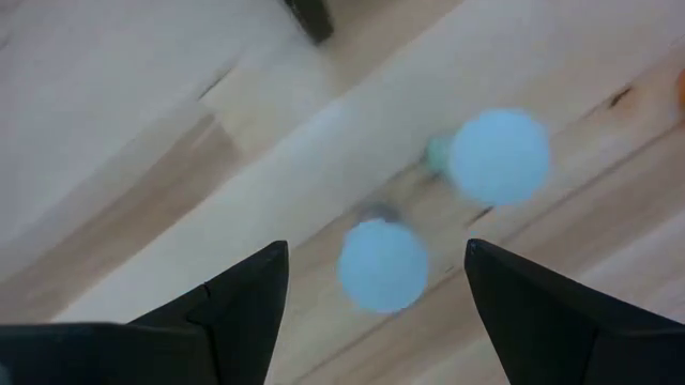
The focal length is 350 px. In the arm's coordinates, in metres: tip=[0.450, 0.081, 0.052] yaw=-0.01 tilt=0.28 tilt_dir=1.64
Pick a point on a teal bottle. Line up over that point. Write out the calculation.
Teal bottle: pixel (500, 157)
Going straight down, the gripper lands at: (377, 256)
Error right in the image ≈ 0.033 m
Error up in the image ≈ 0.030 m
Image right, in the arm's axes = (cos(yaw), sin(yaw)) = (cos(-0.01), sin(-0.01)) = (1.000, -0.010)
Image up, in the arm's axes = (-sin(yaw), cos(yaw)) = (0.010, 1.000)
Move = error right · image right + error up · image up = 0.033 · (1.000, -0.010) + 0.030 · (0.010, 1.000) = (0.033, 0.030) m
New position = tip + move = (0.450, 0.081) + (0.033, 0.030) = (0.483, 0.111) m
Length of the move = √(0.033² + 0.030²) = 0.045 m
Lined up before the move (within 0.02 m)? 0.045 ≥ 0.02, so no
